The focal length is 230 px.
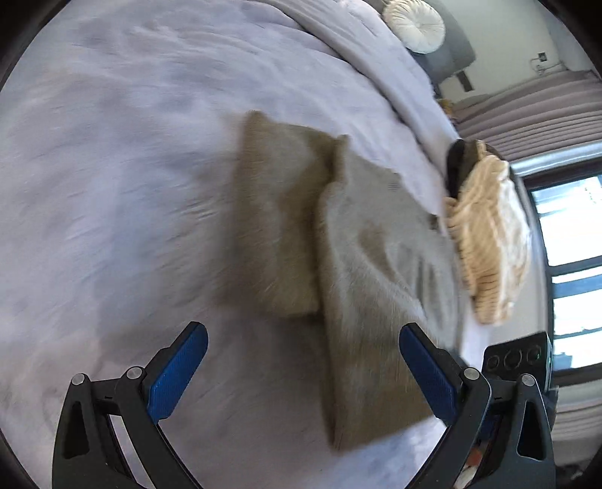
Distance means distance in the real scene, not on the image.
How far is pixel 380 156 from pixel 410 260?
0.144 metres

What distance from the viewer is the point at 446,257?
1.156ft

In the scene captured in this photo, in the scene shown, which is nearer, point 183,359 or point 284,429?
point 183,359

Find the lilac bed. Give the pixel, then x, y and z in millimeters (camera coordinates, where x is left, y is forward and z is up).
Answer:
(113,188), at (101, 88, 36)

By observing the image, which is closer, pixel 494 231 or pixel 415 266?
pixel 415 266

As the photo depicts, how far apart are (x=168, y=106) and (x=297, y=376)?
0.204 metres

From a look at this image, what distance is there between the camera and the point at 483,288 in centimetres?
46.2

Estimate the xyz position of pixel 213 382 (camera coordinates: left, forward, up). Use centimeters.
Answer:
(5.2, 11.2, -7.4)

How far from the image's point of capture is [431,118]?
1.449 ft

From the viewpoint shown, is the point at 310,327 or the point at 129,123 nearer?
the point at 129,123

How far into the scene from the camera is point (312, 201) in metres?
0.168

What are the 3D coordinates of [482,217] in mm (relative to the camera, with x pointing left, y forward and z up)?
(-415, 411, 88)

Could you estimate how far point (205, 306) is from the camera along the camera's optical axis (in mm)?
119

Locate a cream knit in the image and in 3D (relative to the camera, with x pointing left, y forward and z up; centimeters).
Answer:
(485, 240), at (-42.1, 41.0, 3.4)

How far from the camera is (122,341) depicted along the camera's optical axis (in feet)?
0.276

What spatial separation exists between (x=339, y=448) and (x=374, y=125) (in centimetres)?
37.3

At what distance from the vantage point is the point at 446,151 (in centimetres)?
49.1

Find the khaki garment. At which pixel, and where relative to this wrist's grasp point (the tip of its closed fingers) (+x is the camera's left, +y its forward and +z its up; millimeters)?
[286,225], offset (11, 20, 54)

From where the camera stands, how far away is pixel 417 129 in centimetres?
40.9

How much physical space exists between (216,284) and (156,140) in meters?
0.095
